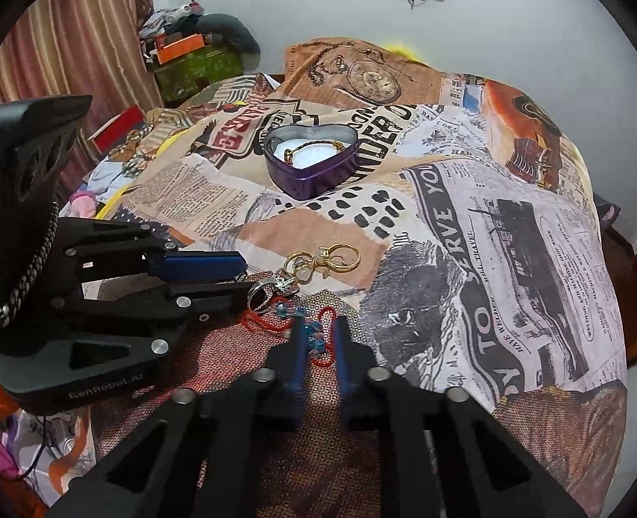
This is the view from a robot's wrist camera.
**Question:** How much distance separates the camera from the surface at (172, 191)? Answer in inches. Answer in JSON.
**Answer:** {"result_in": 10}

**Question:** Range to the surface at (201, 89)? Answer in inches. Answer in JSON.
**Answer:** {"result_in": 38}

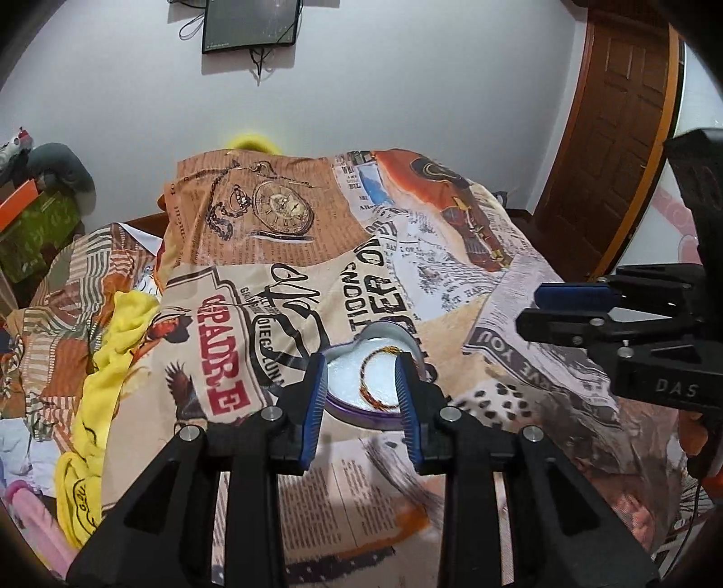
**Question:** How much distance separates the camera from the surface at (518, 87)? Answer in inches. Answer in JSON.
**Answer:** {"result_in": 46}

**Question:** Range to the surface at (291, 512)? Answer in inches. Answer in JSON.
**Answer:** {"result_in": 6}

